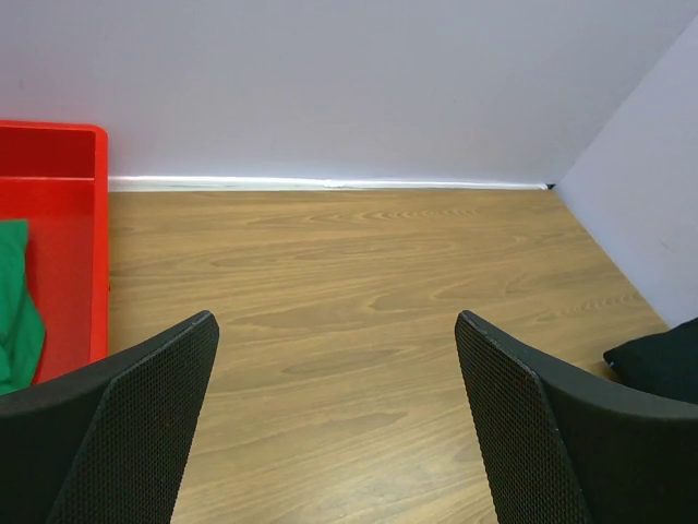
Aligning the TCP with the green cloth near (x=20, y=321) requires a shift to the left.
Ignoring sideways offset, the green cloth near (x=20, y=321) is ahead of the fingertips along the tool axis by 152 millimeters.
